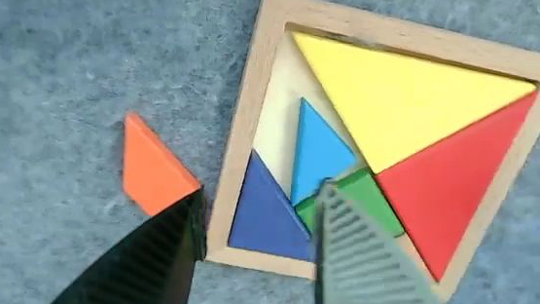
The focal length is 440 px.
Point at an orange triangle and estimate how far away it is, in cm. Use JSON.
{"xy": [152, 171], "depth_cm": 18.6}
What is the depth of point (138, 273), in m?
0.10
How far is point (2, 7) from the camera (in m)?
0.17
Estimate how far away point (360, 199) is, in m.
0.19
